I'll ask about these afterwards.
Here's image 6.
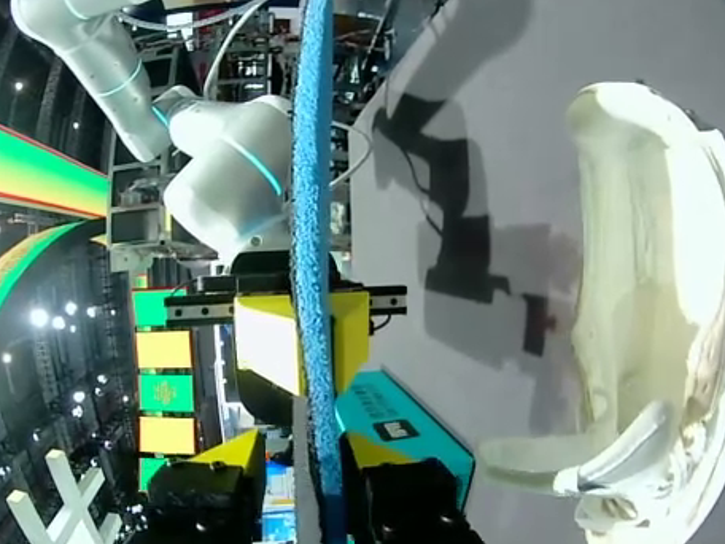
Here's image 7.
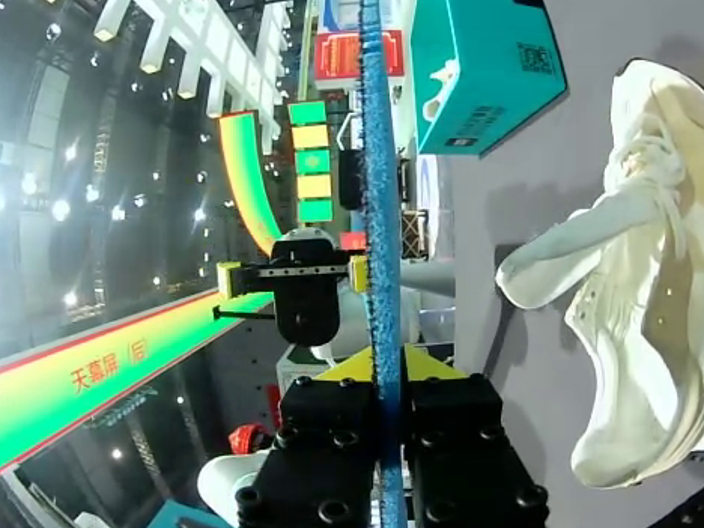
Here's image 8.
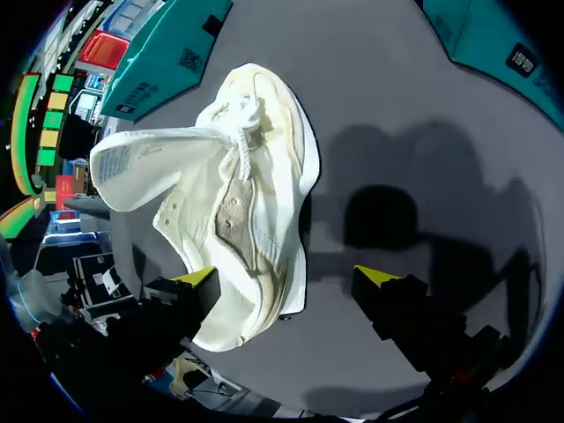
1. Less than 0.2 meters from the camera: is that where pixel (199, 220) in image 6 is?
No
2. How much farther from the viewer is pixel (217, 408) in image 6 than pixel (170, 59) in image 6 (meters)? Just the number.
4.09
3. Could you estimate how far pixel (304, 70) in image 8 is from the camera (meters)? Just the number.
0.19
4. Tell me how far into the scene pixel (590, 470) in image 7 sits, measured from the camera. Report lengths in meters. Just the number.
0.12
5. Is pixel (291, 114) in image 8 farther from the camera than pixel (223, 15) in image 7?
No
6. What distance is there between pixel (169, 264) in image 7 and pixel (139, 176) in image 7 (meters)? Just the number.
1.83
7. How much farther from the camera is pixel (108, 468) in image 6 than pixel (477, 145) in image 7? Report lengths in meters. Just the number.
3.86
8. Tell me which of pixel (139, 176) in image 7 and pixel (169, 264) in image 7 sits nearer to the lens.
pixel (139, 176) in image 7
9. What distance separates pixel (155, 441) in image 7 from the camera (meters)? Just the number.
4.64
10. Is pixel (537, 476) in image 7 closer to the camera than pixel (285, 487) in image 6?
Yes
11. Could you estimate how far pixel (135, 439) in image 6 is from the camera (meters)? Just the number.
5.36
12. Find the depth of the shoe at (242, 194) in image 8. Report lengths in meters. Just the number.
0.11
